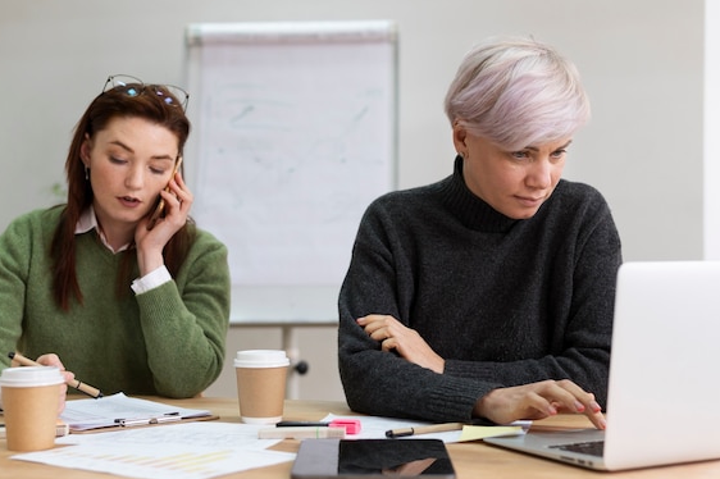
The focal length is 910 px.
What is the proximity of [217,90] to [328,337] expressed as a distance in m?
0.91

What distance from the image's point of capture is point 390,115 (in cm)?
301

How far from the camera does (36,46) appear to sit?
3.12 m

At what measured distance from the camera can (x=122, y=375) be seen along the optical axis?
6.39 feet

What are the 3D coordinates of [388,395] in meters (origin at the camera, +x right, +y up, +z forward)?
(0.05, -0.24, 1.43)

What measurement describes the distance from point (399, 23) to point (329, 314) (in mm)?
995

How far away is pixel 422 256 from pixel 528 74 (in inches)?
16.5

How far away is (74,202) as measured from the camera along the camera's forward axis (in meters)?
2.00

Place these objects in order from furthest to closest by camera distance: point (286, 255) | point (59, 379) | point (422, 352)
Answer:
1. point (286, 255)
2. point (422, 352)
3. point (59, 379)

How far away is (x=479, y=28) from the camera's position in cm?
304

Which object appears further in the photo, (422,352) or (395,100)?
(395,100)

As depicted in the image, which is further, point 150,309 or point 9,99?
point 9,99

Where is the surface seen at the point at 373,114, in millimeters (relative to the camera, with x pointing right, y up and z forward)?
(44, 413, 3007)

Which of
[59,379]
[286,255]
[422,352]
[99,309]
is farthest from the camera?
[286,255]

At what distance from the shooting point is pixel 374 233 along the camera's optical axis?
1772 millimetres

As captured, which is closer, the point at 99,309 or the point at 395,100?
the point at 99,309

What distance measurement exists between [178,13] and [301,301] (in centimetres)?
107

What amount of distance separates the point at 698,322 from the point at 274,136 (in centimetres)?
217

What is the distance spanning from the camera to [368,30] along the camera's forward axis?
300 cm

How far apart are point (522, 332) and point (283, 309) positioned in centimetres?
138

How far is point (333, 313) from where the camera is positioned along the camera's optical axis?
2955 mm

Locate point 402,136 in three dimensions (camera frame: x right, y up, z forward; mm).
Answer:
(143, 344, 3033)

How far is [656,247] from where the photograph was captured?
2.97 m
